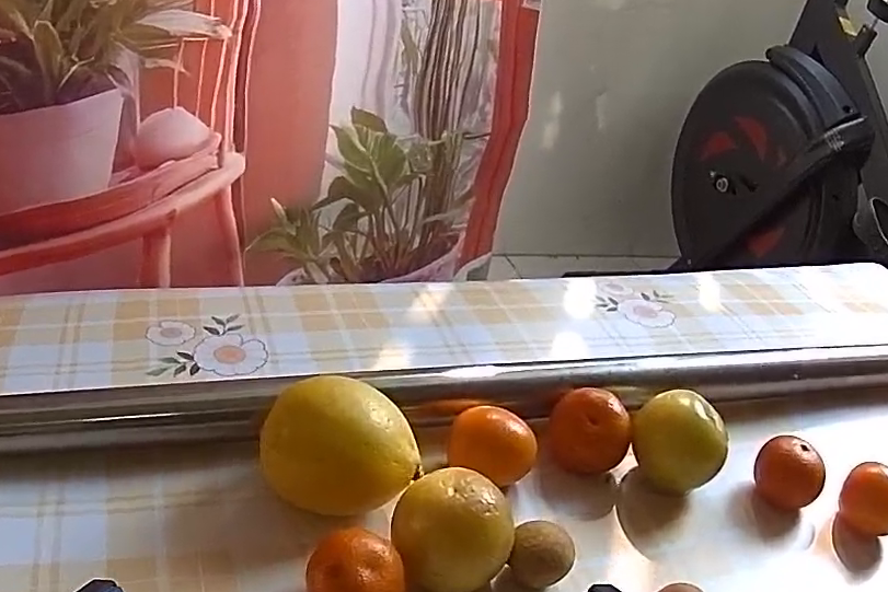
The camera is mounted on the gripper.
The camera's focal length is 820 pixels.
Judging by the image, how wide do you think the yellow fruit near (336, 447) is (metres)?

Width-wise, the yellow fruit near (336, 447) comes in at 0.058 metres.

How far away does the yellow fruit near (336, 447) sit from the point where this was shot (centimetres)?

In this image, the depth of the yellow fruit near (336, 447) is roughly 30.8 centimetres.

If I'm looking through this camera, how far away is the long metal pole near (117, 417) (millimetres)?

The camera is separated from the long metal pole near (117, 417) by 342 millimetres.

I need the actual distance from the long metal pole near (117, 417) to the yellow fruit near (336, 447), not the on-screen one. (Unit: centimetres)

The long metal pole near (117, 417) and the yellow fruit near (336, 447) sit about 10.1 centimetres from each other.

